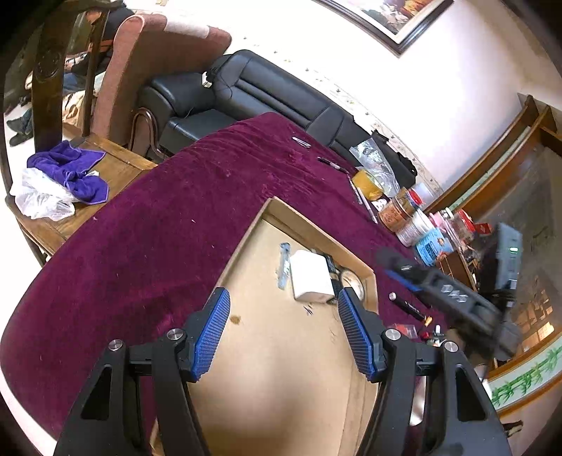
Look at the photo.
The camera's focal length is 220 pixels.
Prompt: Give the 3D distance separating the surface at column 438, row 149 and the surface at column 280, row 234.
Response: 1946 mm.

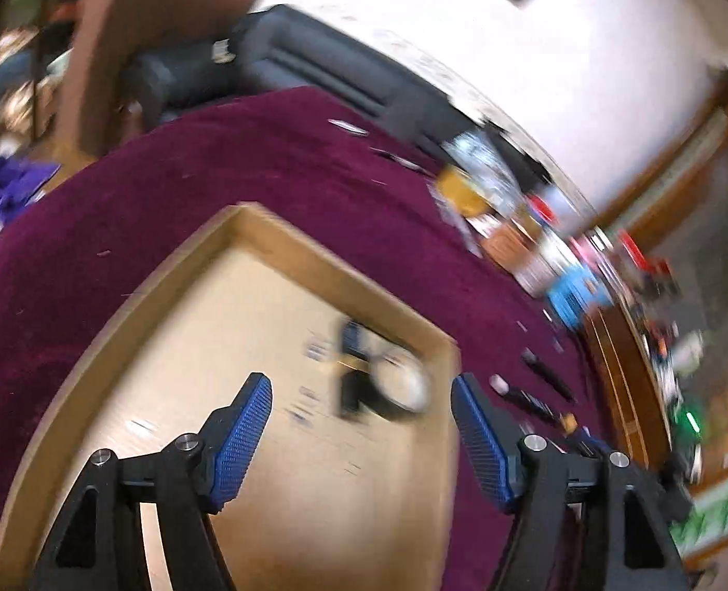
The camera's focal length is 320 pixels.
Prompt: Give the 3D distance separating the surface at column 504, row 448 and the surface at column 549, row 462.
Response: 13 mm.

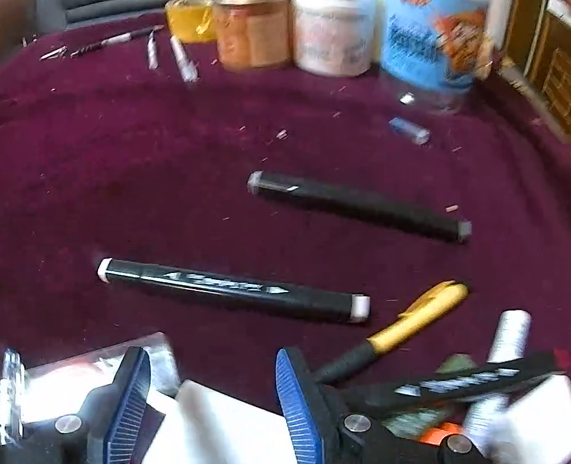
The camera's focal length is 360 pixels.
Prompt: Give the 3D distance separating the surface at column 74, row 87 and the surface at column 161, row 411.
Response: 369 mm.

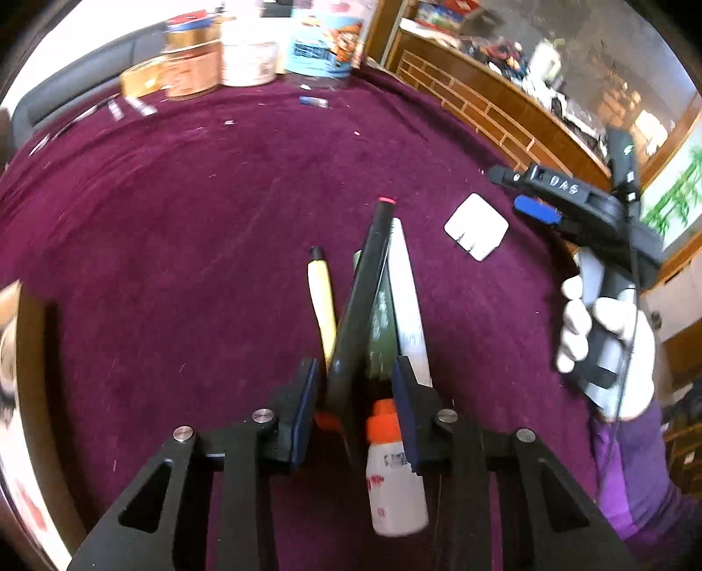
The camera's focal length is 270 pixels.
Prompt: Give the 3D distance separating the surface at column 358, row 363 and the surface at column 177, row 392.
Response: 105 mm.

